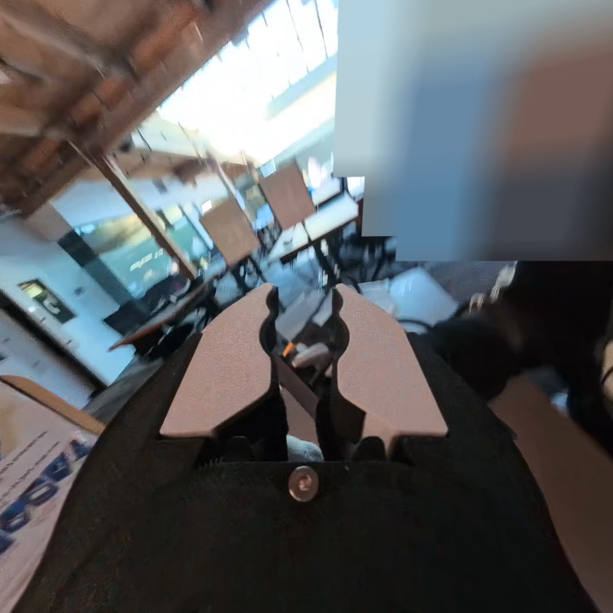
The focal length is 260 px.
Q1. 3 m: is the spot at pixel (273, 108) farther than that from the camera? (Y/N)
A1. Y.

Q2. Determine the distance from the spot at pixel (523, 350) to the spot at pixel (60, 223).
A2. ~6.26 m.

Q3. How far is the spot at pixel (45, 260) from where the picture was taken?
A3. ~4.41 m.

